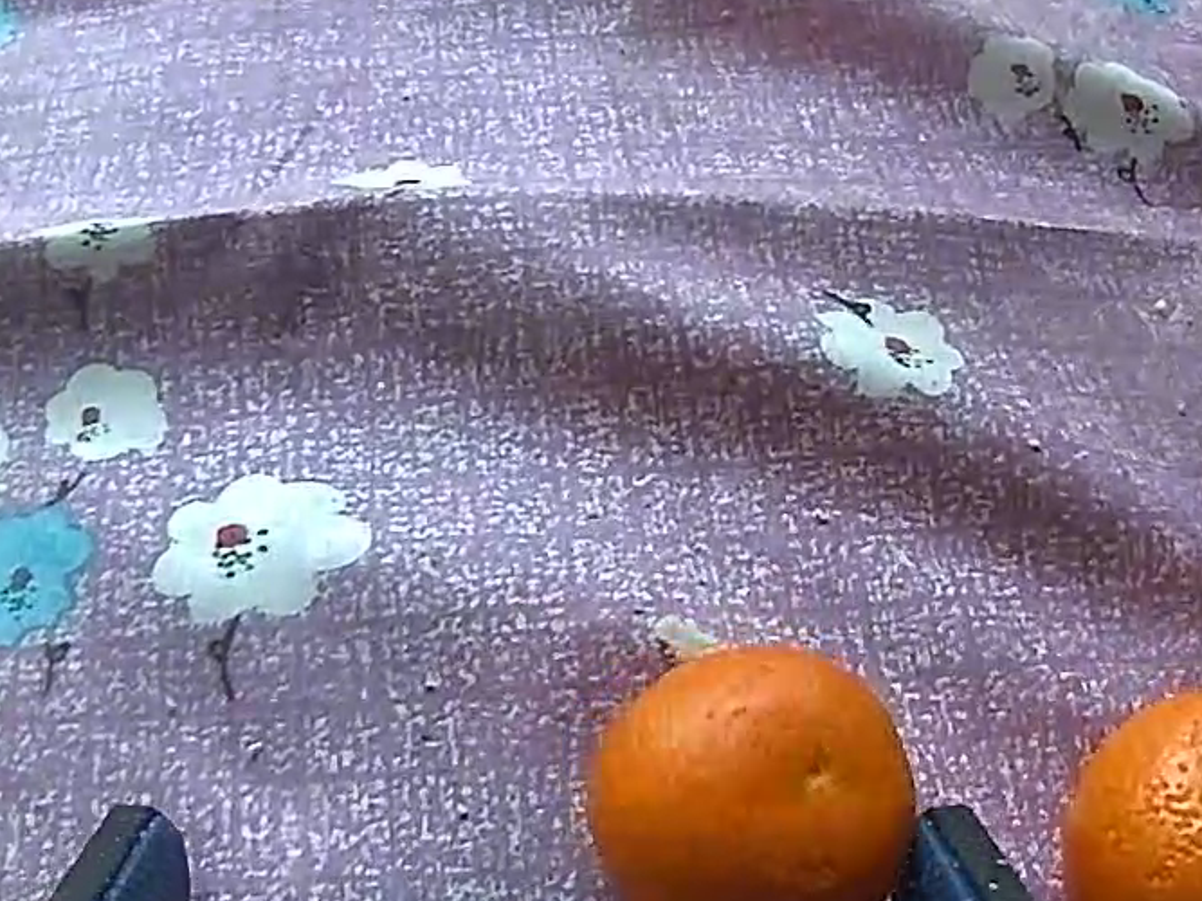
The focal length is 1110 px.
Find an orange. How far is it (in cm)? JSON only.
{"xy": [754, 804], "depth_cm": 10.4}
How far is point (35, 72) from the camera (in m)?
0.194
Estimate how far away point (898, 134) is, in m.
0.185
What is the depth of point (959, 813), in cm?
10.9
